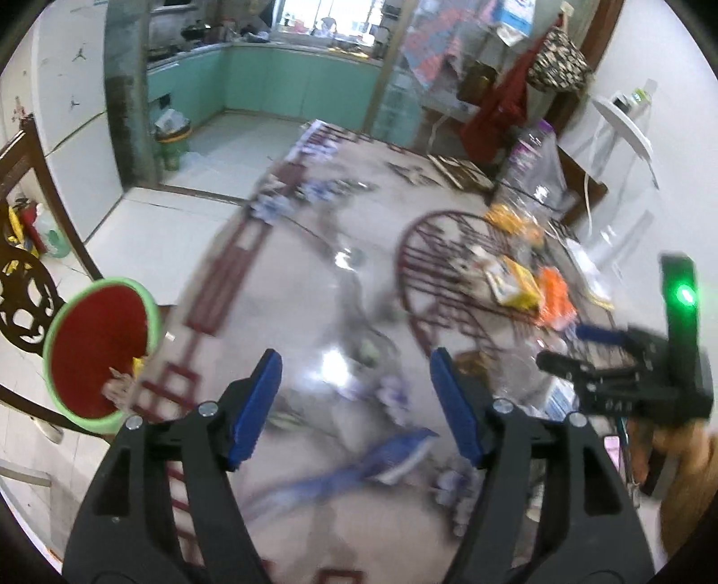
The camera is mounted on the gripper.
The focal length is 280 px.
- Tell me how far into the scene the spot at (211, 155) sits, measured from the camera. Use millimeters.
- Looks like 1665 mm.
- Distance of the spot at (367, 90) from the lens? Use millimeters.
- Roughly 2009 mm from the viewpoint.
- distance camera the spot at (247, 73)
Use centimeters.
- About 187.2 cm from the camera.
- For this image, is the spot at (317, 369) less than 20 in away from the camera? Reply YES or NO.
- YES
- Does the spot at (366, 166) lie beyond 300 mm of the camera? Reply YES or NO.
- YES
